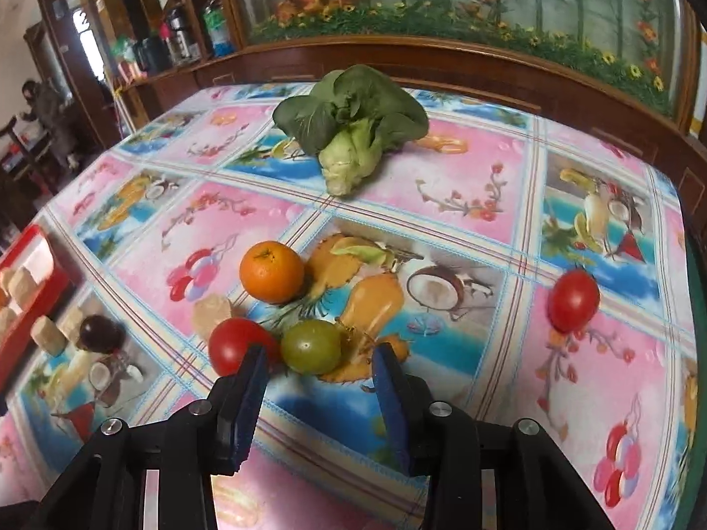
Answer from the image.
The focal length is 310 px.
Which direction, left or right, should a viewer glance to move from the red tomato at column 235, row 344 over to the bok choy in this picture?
right
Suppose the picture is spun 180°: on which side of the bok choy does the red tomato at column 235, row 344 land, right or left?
right
